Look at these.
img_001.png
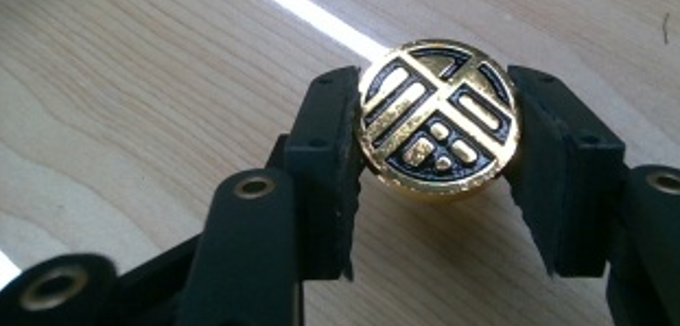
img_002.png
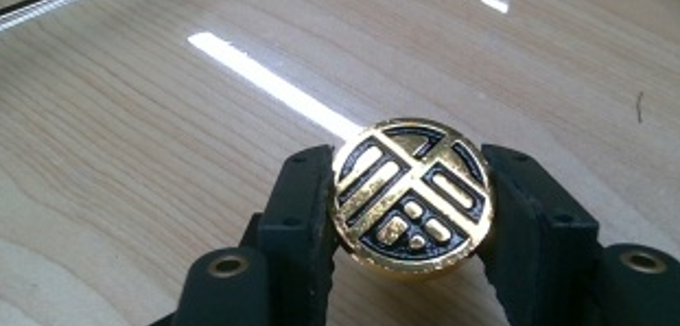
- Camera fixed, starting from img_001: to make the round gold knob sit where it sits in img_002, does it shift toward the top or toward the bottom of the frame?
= toward the bottom
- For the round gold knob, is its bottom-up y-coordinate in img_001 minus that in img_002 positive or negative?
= positive
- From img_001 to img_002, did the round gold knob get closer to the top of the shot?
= no
